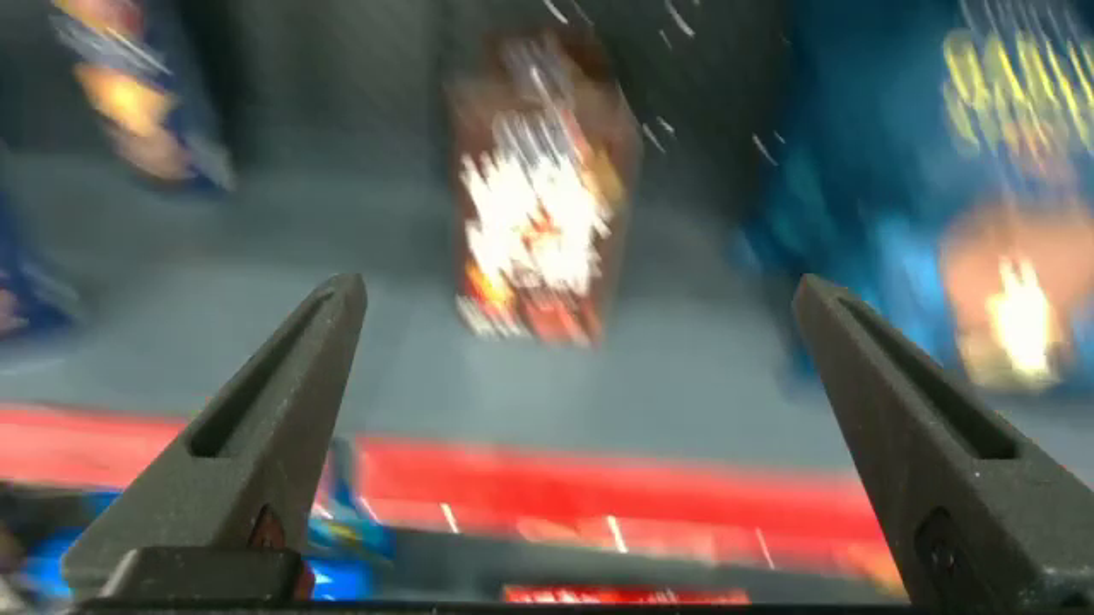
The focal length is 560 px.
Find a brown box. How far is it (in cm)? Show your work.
Location: (549, 142)
Edge pixels: (457, 193), (626, 204)
Size in the image = √((626 − 457)² + (204 − 193)²) = 169 px
True size ≈ 9.5 cm
Depth = focal length × true size ÷ size in the image = 560 × 9.5 ÷ 169 = 31.5 cm
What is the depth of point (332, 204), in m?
0.491
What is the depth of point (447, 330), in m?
0.373
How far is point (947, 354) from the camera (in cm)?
31.3
